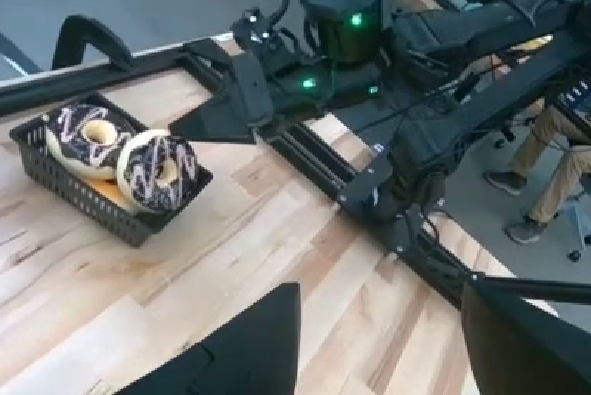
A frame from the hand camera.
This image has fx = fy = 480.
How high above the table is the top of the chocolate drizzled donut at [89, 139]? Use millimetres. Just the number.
67
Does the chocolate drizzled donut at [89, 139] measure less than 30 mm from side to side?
no
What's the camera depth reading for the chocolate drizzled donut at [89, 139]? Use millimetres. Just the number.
450
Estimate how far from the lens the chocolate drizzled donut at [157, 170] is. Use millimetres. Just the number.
460
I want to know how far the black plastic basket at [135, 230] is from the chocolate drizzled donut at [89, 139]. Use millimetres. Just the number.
95
